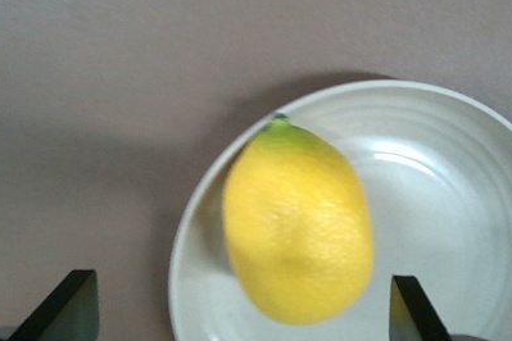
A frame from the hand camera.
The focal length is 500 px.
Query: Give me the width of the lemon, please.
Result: Just about 5.7 centimeters.
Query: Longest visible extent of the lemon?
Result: About 8.6 centimeters.
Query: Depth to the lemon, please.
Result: It's roughly 18.7 centimeters from the lens.
